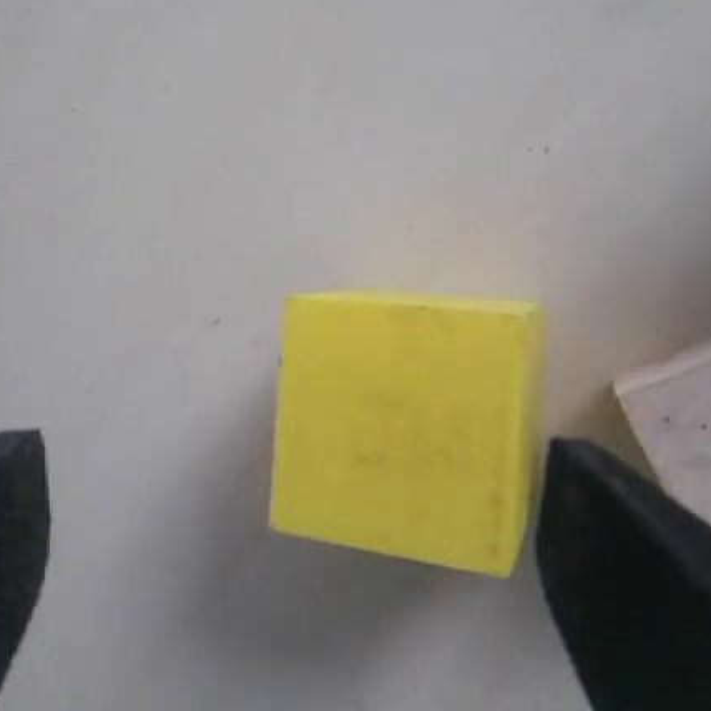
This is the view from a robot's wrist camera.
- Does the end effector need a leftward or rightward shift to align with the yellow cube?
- Right.
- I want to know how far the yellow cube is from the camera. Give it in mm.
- 189mm.
